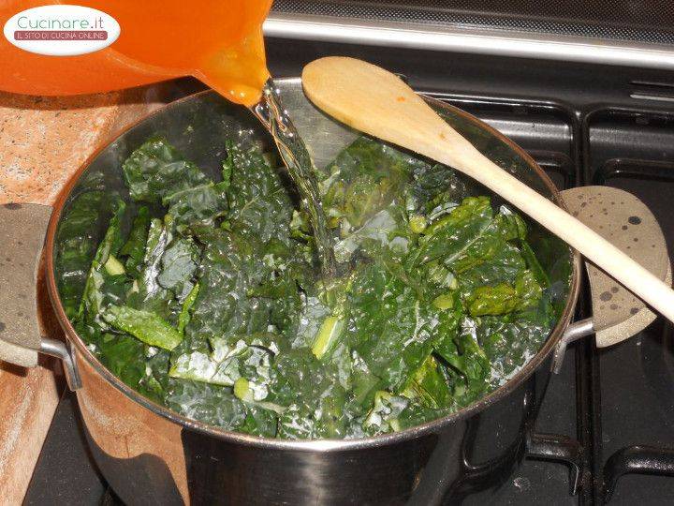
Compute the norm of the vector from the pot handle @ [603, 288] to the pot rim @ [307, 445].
roughly 7.0 in

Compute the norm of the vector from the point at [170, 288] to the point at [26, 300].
roughly 4.5 in

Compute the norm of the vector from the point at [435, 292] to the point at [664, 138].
roughly 9.1 in

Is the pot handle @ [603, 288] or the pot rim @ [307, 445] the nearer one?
The pot rim is nearer the lens.

